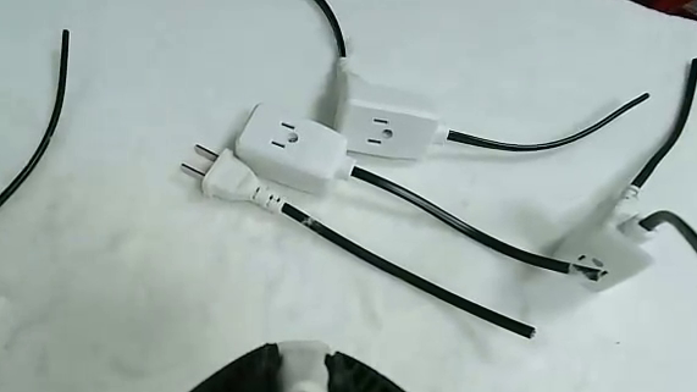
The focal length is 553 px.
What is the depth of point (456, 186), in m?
0.290
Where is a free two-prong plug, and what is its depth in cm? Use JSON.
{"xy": [225, 173], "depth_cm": 26.0}
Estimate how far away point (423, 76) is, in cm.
31.9
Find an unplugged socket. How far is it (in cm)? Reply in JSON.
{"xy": [288, 148], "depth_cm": 26.1}
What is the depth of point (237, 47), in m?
0.311
